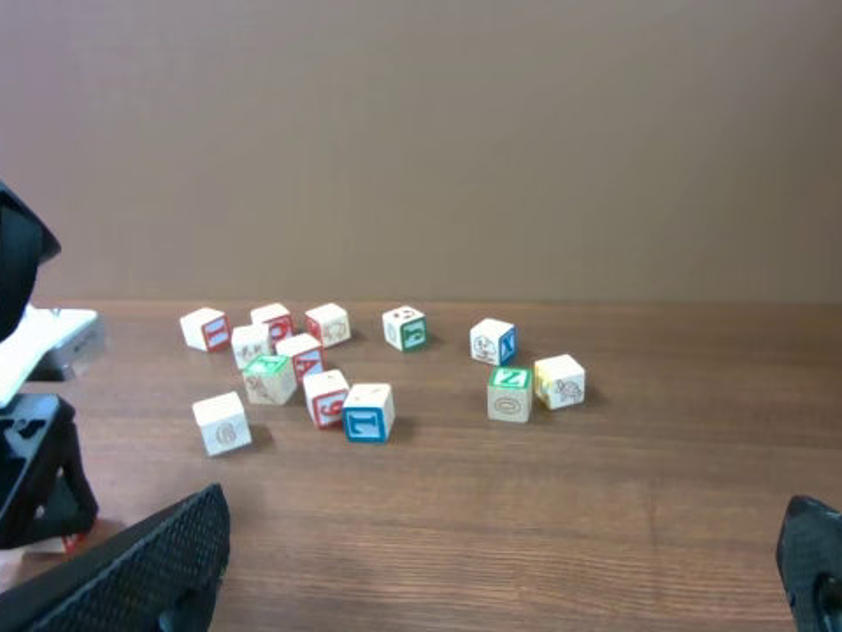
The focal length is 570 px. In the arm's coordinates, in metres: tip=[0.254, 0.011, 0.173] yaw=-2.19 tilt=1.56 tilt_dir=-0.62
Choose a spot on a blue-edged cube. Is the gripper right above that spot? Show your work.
Blue-edged cube: at (367, 406)
Going straight down, the gripper lands: below the image
Error right in the image ~ -0.102 m
Error up in the image ~ 0.270 m
Image right, in the arm's axes = (cos(yaw), sin(yaw)) = (cos(-2.19), sin(-2.19)) = (-0.580, -0.814)
Image up, in the arm's axes = (-sin(yaw), cos(yaw)) = (0.814, -0.580)
Move = error right * image right + error up * image up = -0.102 * (-0.580, -0.814) + 0.270 * (0.814, -0.580) = (0.279, -0.074) m
Target = tip + move = (0.254, 0.011) + (0.279, -0.074) = (0.533, -0.063) m
Distance to move = sqrt(0.279**2 + (-0.074)**2) = 0.289 m
Lined up (within 0.02 m)? 0.289 >= 0.02, so no
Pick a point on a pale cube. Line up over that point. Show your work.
Pale cube: at (220, 413)
Going straight down, the gripper lands: below the image
Error right in the image ~ -0.205 m
Error up in the image ~ 0.260 m
Image right, in the arm's axes = (cos(yaw), sin(yaw)) = (cos(-2.19), sin(-2.19)) = (-0.580, -0.814)
Image up, in the arm's axes = (-sin(yaw), cos(yaw)) = (0.814, -0.580)
Move = error right * image right + error up * image up = -0.205 * (-0.580, -0.814) + 0.260 * (0.814, -0.580) = (0.331, 0.016) m
Target = tip + move = (0.254, 0.011) + (0.331, 0.016) = (0.585, 0.027) m
Distance to move = sqrt(0.331**2 + 0.016**2) = 0.331 m
Lined up before moving (within 0.02 m)? 0.331 >= 0.02, so no
